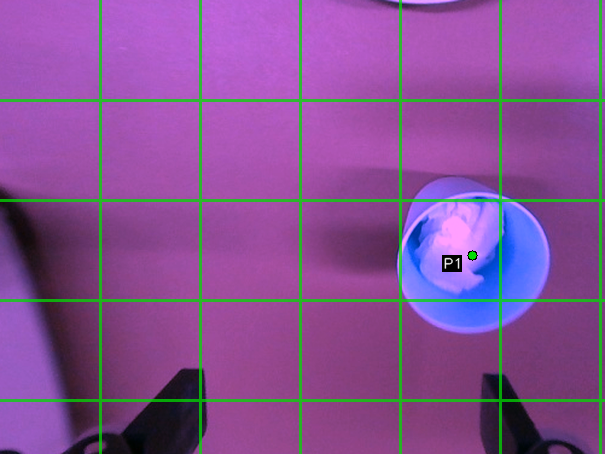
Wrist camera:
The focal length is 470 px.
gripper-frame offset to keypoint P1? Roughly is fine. right by 7 cm, up by 3 cm, forward by 12 cm
